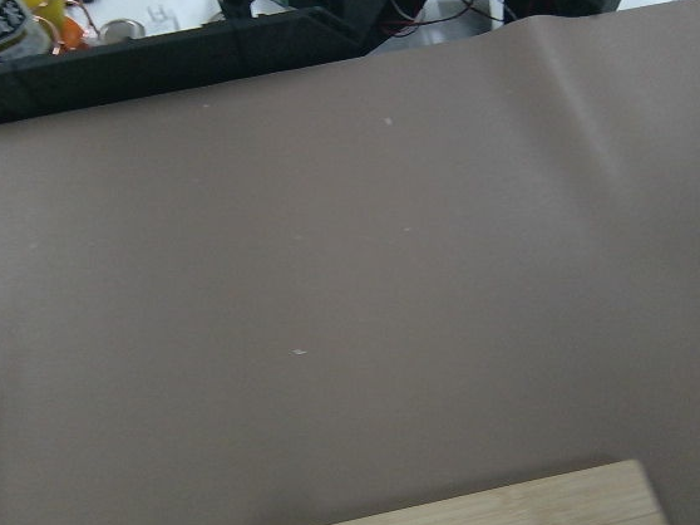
i need the depth for pixel column 151, row 276
Use centimeters. Round it.
I'd say 45 cm.

i need the depth for pixel column 360, row 266
Use centimeters. Round it.
I'd say 45 cm.

i need the depth for pixel column 329, row 116
Use centimeters. Round it.
I'd say 51 cm.

i need the depth for pixel column 29, row 133
Use centimeters. Round it.
I'd say 51 cm.

i need the depth for pixel column 642, row 369
Use centimeters. Round it.
I'd say 41 cm.

i need the depth for pixel column 290, row 116
Use centimeters. Round it.
I'd say 51 cm.

